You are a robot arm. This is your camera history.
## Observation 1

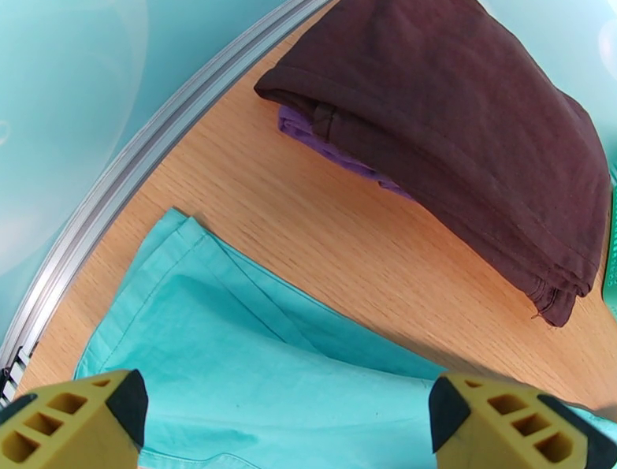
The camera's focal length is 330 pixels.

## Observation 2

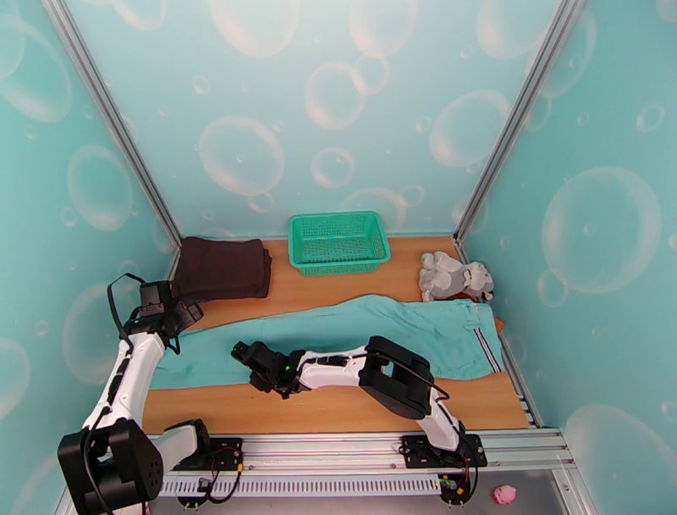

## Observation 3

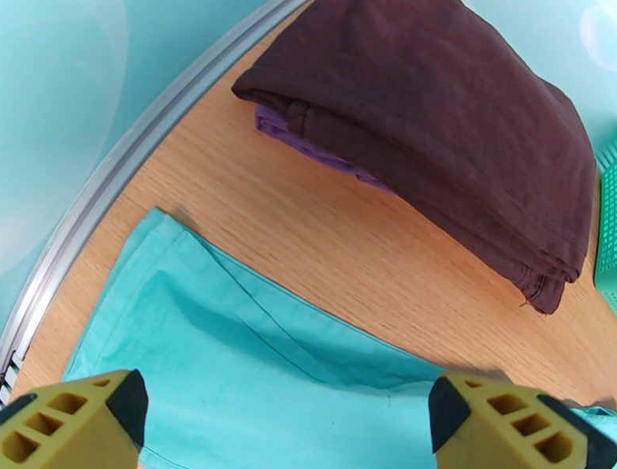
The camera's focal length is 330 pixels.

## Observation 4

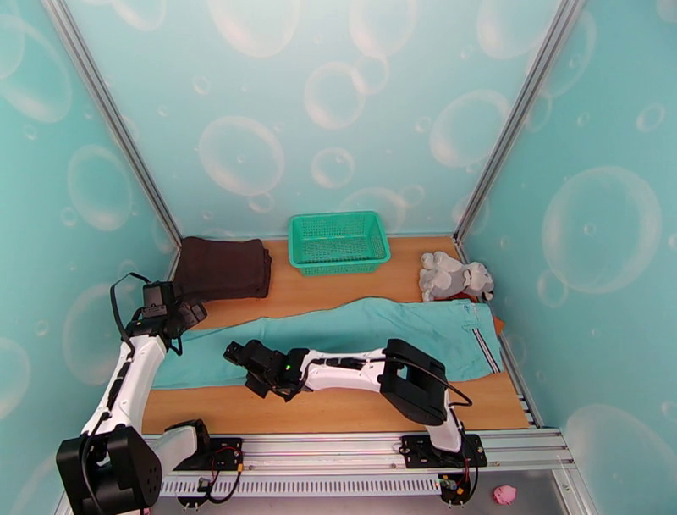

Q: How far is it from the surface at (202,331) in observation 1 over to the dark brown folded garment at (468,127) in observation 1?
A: Roughly 241mm.
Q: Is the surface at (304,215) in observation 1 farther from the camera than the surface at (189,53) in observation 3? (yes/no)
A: No.
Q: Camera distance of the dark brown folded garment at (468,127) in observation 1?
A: Roughly 219mm.
